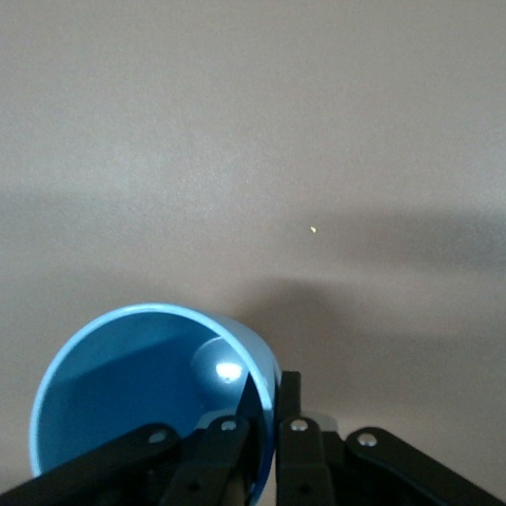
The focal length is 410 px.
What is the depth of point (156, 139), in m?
0.224
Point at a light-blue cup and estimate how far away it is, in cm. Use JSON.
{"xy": [168, 364], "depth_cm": 19.7}
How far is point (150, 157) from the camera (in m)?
0.226
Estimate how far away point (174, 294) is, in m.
0.235
